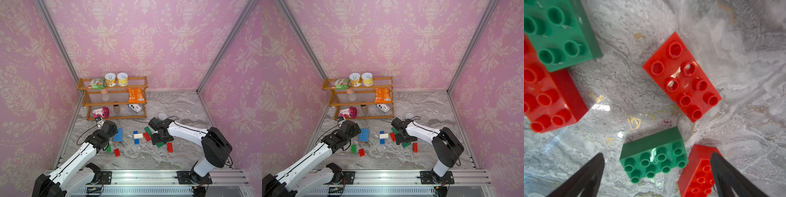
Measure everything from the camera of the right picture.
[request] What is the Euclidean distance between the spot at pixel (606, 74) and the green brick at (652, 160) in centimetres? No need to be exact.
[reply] 9
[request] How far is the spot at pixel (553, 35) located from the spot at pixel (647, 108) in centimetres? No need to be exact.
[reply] 8
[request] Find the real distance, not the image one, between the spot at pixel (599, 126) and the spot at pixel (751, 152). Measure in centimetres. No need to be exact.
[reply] 19
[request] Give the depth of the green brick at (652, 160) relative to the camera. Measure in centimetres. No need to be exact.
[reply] 11
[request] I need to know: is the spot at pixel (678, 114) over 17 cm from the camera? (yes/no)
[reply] No
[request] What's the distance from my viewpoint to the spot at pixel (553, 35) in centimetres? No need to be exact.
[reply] 7
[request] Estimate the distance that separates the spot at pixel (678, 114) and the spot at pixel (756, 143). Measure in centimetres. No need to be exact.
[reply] 11
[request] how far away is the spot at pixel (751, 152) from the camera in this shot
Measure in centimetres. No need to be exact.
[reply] 15
